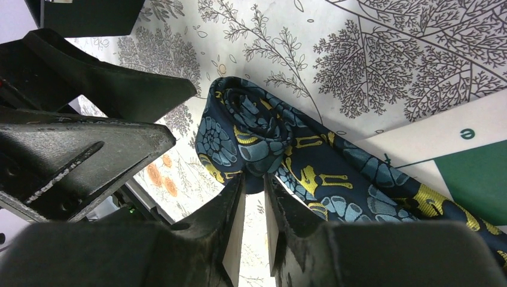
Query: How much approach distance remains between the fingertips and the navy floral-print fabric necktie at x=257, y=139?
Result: Approx. 0.5in.
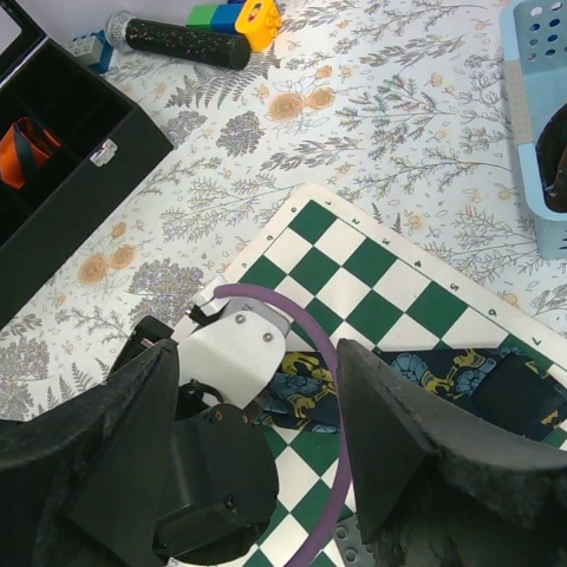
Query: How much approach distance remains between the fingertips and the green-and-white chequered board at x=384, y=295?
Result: Approx. 7.9in.
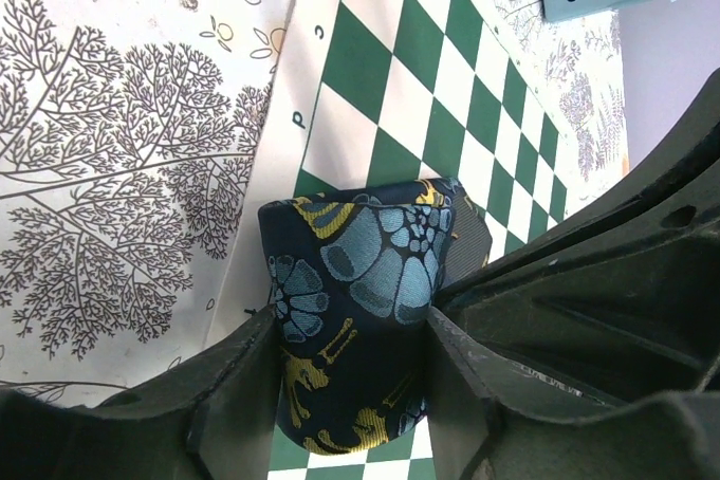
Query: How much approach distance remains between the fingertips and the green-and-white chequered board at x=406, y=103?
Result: Approx. 4.7in.
